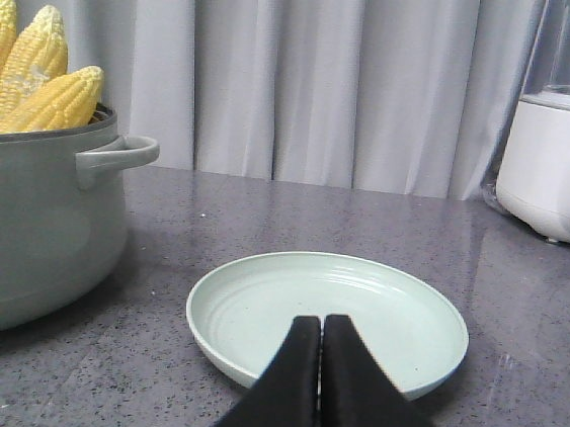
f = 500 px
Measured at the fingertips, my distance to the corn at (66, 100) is 34.7 centimetres.
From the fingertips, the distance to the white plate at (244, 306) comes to 27.6 centimetres.
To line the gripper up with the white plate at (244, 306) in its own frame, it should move 5.9 centimetres left and 12.6 centimetres down.
